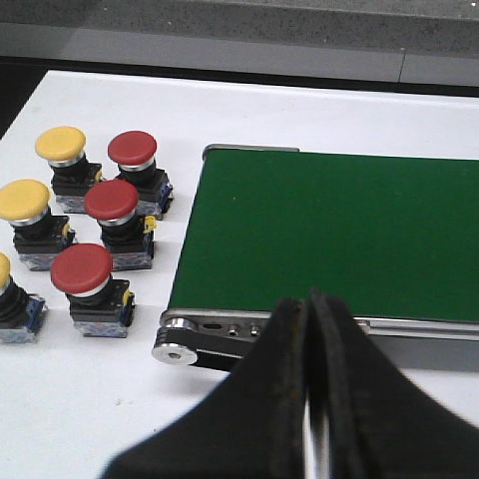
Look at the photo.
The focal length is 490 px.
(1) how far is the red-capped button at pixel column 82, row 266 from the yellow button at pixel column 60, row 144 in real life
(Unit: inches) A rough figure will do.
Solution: 5in
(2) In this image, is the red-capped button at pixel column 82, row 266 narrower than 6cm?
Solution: yes
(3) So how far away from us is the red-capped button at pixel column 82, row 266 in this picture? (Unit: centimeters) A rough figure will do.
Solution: 32cm
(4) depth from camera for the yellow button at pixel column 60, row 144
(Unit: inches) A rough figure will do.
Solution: 15in
